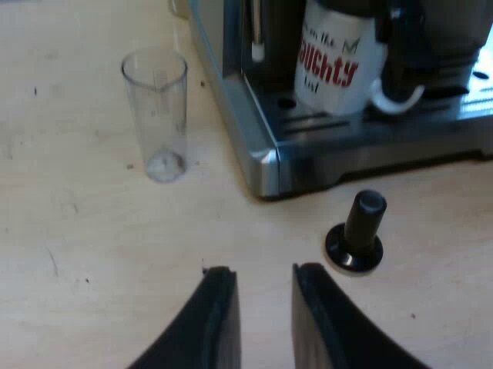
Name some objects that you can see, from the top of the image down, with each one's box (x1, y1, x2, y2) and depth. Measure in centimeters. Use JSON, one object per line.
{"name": "white mug", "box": [294, 0, 424, 115], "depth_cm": 39.7}
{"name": "silver espresso machine", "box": [190, 0, 493, 198], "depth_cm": 46.2}
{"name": "clear glass", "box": [122, 48, 187, 182], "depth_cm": 40.2}
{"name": "black coffee tamper", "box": [326, 190, 387, 272], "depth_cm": 38.8}

